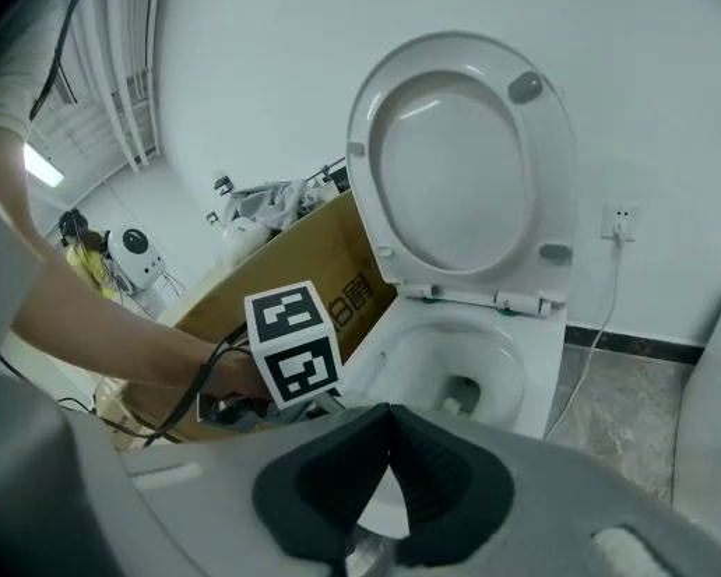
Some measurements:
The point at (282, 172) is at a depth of 0.897 metres.
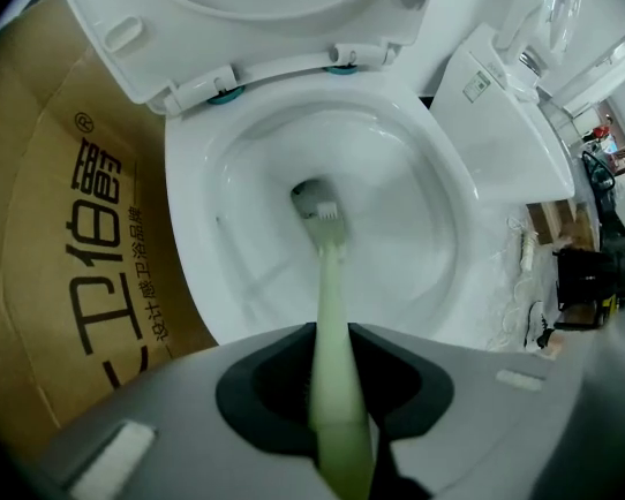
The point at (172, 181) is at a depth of 0.156 metres.
